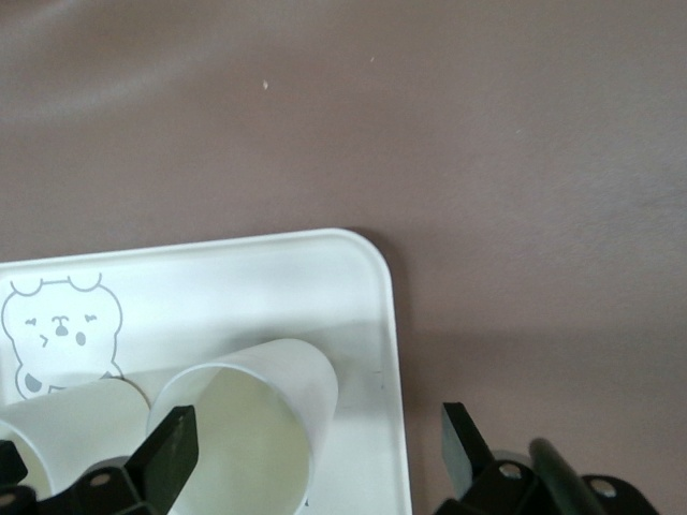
gripper needs to line up with the cup at pixel (263,399) — move left or right? Left
Is the tray at pixel (144,313) located left or right of the gripper in the camera view? Left
with the cup at pixel (263,399) as reference, is the tray at pixel (144,313) up or down in the image Up
